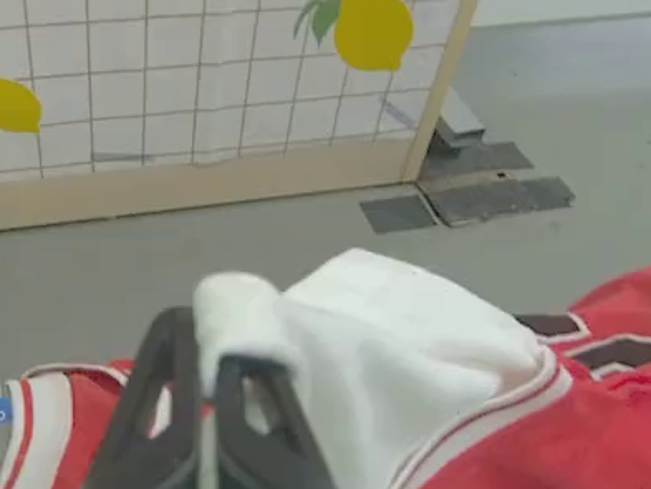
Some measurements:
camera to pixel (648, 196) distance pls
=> I'd estimate 1017mm.
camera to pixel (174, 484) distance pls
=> I'd estimate 77mm.
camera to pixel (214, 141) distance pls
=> I'd estimate 807mm.
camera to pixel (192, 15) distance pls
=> I'd estimate 694mm.
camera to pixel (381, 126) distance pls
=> I'd estimate 880mm.
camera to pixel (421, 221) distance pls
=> I'd estimate 920mm.
